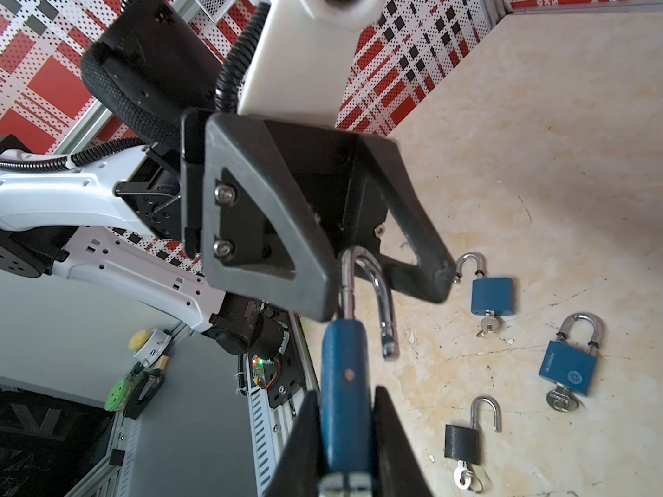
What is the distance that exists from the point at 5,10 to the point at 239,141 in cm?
67.6

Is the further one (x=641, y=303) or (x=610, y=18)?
(x=610, y=18)

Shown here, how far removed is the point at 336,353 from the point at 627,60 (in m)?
0.59

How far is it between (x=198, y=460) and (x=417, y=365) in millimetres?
427

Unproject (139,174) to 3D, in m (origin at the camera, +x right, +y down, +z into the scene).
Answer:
(-0.156, -0.057, 0.256)

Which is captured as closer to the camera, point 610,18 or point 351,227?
point 351,227

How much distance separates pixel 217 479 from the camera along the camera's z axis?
0.51 m

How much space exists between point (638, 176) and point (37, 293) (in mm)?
1106

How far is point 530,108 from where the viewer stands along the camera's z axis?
478mm

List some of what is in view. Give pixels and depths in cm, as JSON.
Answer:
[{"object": "blue padlock", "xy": [342, 347], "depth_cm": 8.6}]

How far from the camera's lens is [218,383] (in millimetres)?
631

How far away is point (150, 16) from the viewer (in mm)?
159

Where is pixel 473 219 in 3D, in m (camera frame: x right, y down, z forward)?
(0.206, -0.040, 0.445)

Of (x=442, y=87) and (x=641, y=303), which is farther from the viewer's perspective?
(x=442, y=87)

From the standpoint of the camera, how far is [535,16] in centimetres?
58.3

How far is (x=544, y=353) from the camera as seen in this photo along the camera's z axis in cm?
31.3

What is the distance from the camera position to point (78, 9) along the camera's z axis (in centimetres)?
50.2

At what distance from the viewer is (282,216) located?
95mm
